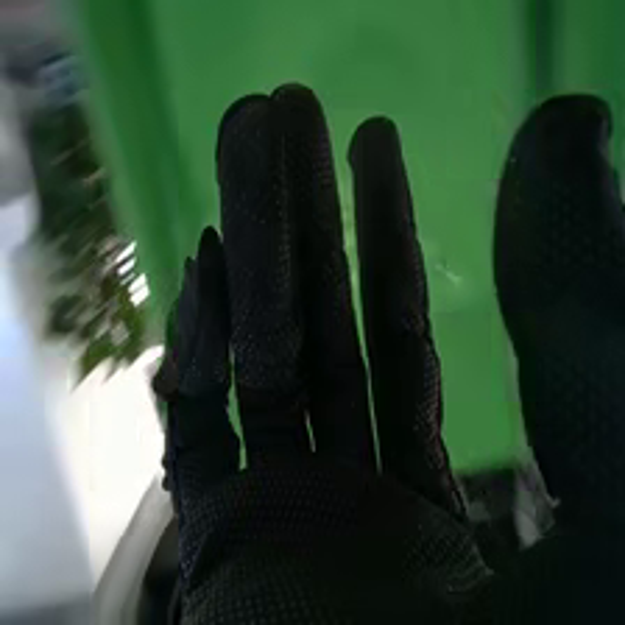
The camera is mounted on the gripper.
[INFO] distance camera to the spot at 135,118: 111 centimeters.
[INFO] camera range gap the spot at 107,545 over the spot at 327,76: 161 centimeters.
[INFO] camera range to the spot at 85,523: 251 centimeters.
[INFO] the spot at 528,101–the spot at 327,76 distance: 66 centimeters.
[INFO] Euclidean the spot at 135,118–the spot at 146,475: 281 centimeters.
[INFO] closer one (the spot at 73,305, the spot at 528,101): The spot at 528,101.
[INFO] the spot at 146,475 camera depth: 329 centimeters.
